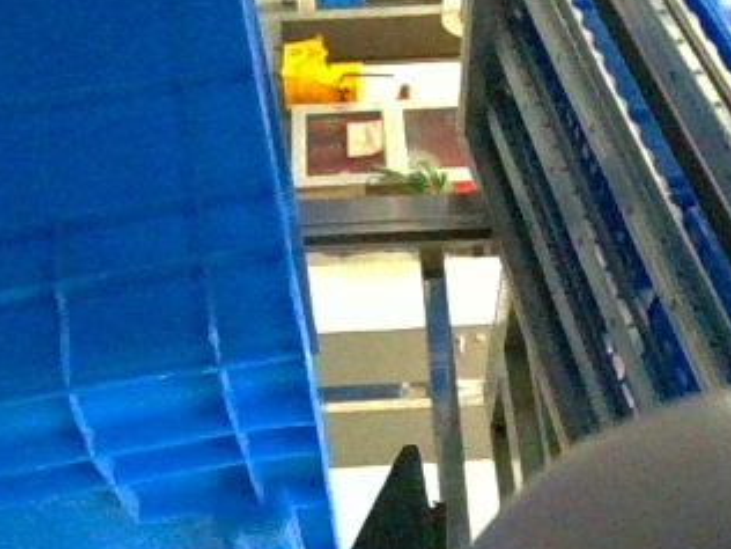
### Depth estimate for the spot at pixel (10,107), please.
[A] 45.5in
[B] 26.2in
[C] 15.1in
[D] 79.1in
[C]

### Depth estimate for the spot at pixel (542,255), please.
[A] 24.1in
[B] 99.8in
[C] 49.0in
[D] 11.8in
[C]

### Depth estimate for the spot at pixel (658,184), please.
[A] 16.3in
[B] 68.7in
[C] 33.5in
[C]

### Depth estimate for the spot at pixel (602,306), please.
[A] 322.8in
[B] 40.1in
[C] 161.0in
[D] 80.3in
[B]

### Depth estimate for the spot at pixel (475,68), please.
[A] 101.1in
[B] 50.3in
[B]

